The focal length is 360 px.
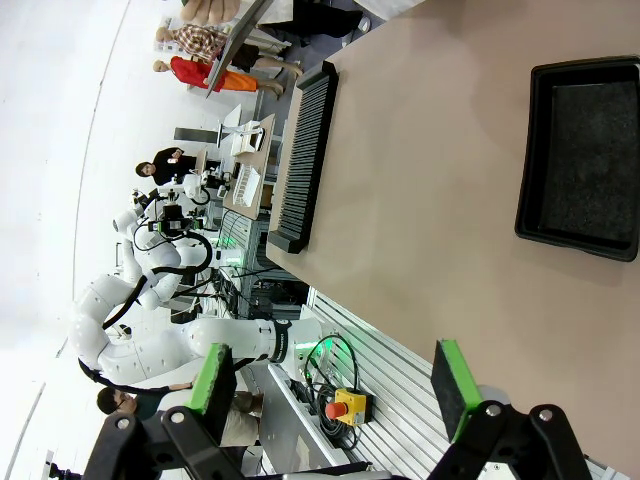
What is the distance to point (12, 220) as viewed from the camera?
12.105 ft

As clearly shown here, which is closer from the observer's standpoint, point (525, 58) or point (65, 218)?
point (525, 58)

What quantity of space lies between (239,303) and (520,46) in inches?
76.48

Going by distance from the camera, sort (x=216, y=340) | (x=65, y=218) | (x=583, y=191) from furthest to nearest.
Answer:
(x=65, y=218)
(x=216, y=340)
(x=583, y=191)

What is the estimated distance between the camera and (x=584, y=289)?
0.276m

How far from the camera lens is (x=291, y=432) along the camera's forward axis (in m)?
1.056

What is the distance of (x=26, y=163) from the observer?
11.998 ft

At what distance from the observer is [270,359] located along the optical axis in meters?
1.016

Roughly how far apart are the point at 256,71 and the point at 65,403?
4.579 m

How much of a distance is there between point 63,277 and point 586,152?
5717 mm

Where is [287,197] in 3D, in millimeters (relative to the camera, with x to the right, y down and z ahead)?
(-92, -134, 964)

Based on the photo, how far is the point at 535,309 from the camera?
32.4 centimetres

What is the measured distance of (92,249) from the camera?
177.32 inches

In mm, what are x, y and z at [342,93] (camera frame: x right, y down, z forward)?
(49, -360, 791)

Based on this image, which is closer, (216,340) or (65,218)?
(216,340)

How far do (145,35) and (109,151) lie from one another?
174.4 centimetres

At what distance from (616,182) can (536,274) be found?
0.129m

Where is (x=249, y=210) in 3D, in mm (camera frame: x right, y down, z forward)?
(-413, -209, 2025)

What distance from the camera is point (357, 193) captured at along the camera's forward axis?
2.260 ft

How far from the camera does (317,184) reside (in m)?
0.852

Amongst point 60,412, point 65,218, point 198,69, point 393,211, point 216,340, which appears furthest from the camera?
point 65,218

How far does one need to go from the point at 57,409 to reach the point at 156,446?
4014mm

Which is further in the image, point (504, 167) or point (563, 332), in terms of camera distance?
point (504, 167)
